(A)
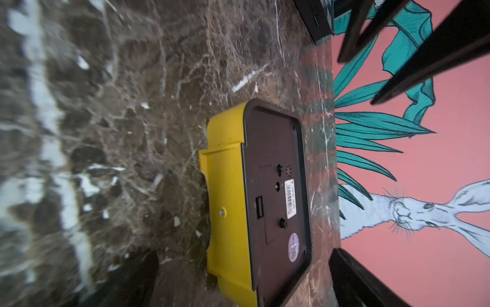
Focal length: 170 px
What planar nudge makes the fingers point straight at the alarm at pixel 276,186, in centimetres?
Move 2.7 centimeters right and 0.3 centimeters up to align with the alarm at pixel 276,186.

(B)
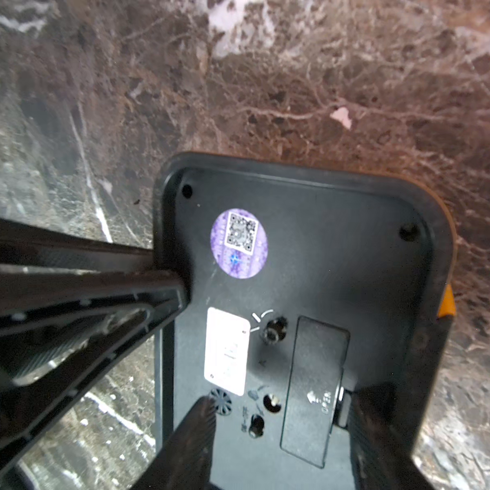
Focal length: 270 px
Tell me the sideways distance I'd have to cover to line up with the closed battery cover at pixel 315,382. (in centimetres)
Roughly 1.2 centimeters right.

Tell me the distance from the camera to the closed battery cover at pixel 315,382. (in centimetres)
I'd say 9.7 centimeters.

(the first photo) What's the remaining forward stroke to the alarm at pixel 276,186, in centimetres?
That'd be 5.7 centimeters.

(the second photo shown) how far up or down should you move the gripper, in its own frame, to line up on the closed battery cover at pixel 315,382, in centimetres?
I'd say 0.6 centimeters up.

